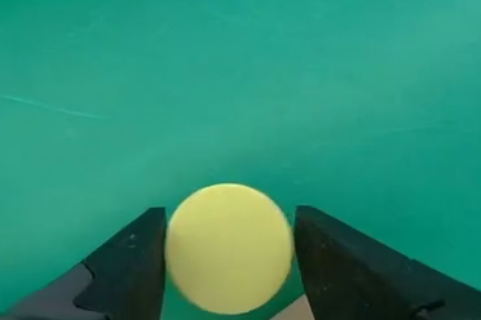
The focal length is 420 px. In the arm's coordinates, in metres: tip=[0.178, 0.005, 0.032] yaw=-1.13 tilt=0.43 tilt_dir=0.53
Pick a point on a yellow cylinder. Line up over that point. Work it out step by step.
Yellow cylinder: pixel (226, 247)
Going straight down, the gripper lands at: (229, 227)
Offset right in the image ≈ -0.001 m
Offset up in the image ≈ -0.004 m
Image right, in the arm's axes = (cos(yaw), sin(yaw)) = (cos(-1.13), sin(-1.13)) = (0.427, -0.904)
Image up, in the arm's axes = (-sin(yaw), cos(yaw)) = (0.904, 0.427)
Move = offset right × image right + offset up × image up = -0.001 × (0.427, -0.904) + (-0.004) × (0.904, 0.427) = (-0.004, -0.001) m
New position = tip + move = (0.178, 0.005) + (-0.004, -0.001) = (0.174, 0.004) m
Distance to move = √((-0.004)² + (-0.001)²) = 0.004 m
Lined up before moving (within 0.02 m)? 0.004 < 0.02, so yes
